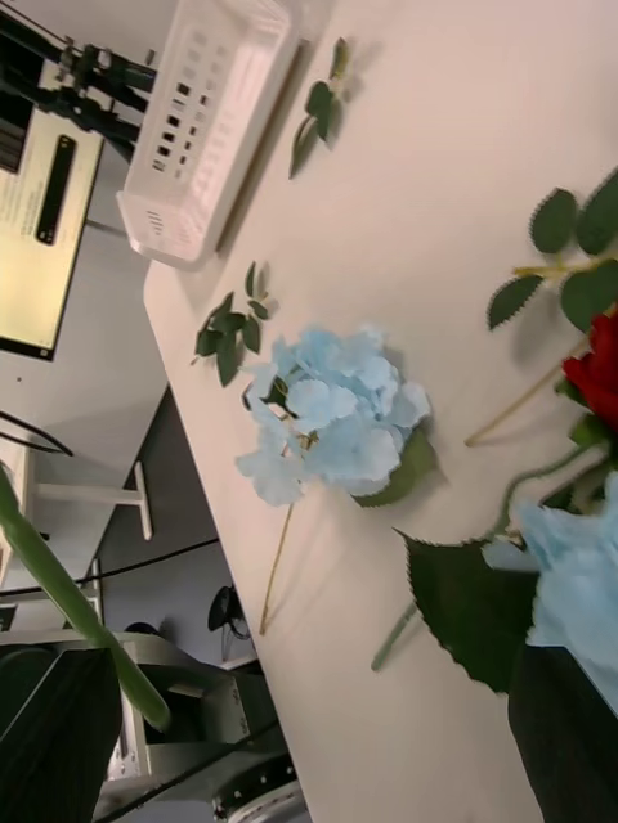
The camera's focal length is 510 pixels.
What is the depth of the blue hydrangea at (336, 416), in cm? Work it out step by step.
Physical size ≈ 13.2 cm
Endpoints: (252, 416), (428, 416)
Apparent size = 428 − 252 = 176 px
Depth = focal length × physical size / apparent size = 510 × 13.2 / 176 = 38.2 cm
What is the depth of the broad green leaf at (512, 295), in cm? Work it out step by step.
Physical size ≈ 3.6 cm
Endpoints: (488, 321), (533, 275)
Apparent size = √((533 − 488)² + (321 − 275)²) = 64 px
Depth = focal length × physical size / apparent size = 510 × 3.6 / 64 = 28.7 cm
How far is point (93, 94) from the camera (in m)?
1.085
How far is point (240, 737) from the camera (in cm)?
59.6
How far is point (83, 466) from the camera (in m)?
3.243
